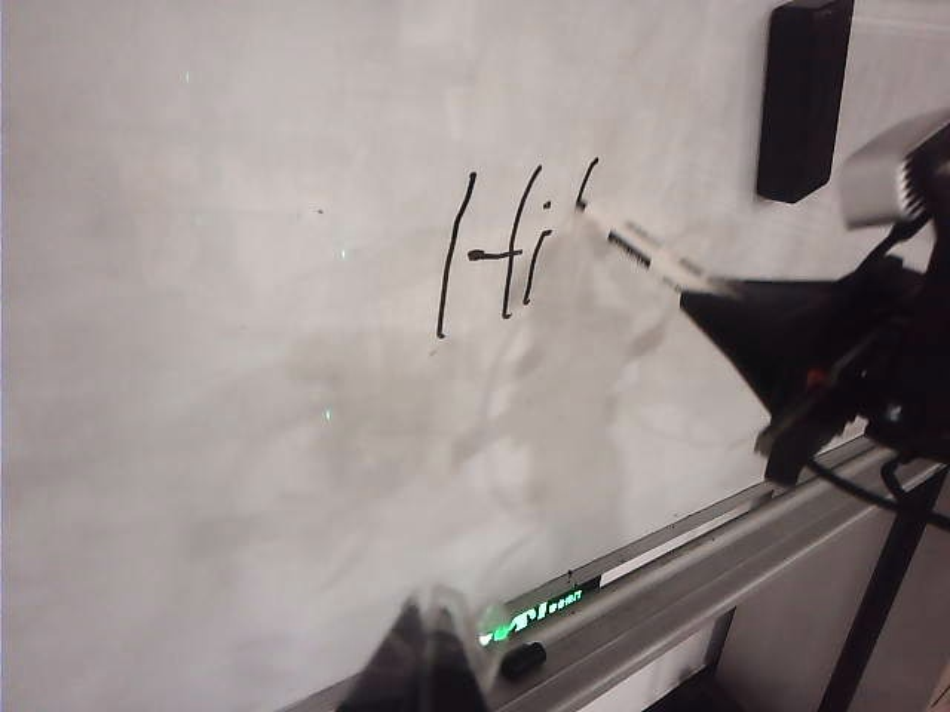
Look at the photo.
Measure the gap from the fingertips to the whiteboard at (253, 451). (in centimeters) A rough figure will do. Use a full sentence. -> The gap between the jaw tips and the whiteboard is about 24 centimetres.
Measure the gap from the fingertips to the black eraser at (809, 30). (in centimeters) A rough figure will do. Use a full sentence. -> The gap between the jaw tips and the black eraser at (809, 30) is about 42 centimetres.
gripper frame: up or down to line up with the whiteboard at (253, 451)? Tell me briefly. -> You'd move down.
